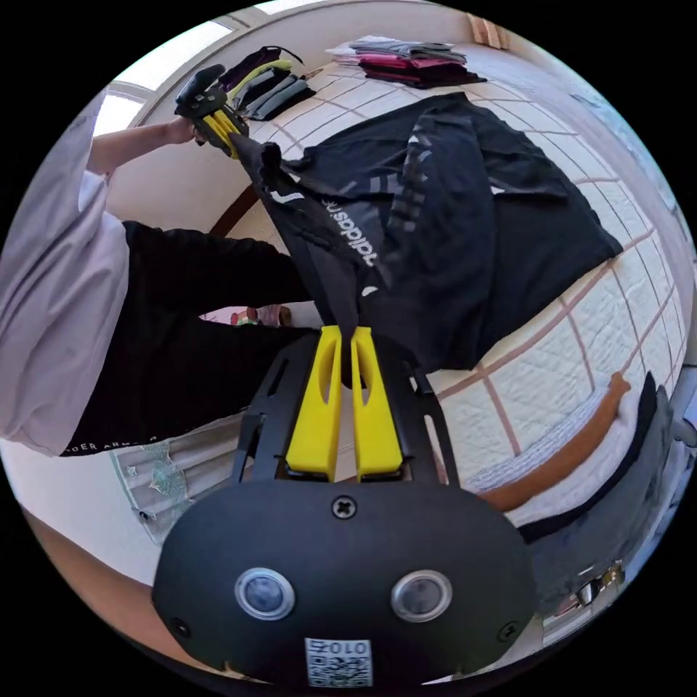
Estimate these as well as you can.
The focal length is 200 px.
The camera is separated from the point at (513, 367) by 245 mm.
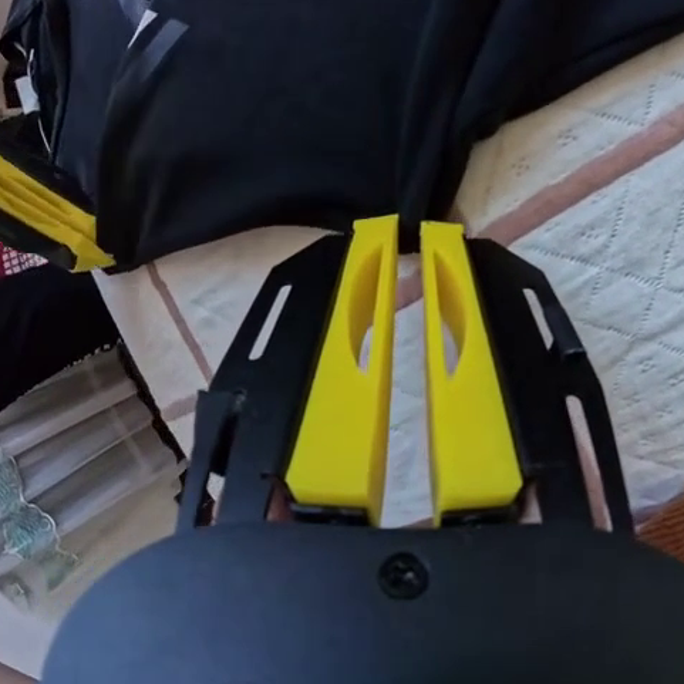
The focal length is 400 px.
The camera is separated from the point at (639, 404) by 151 mm.
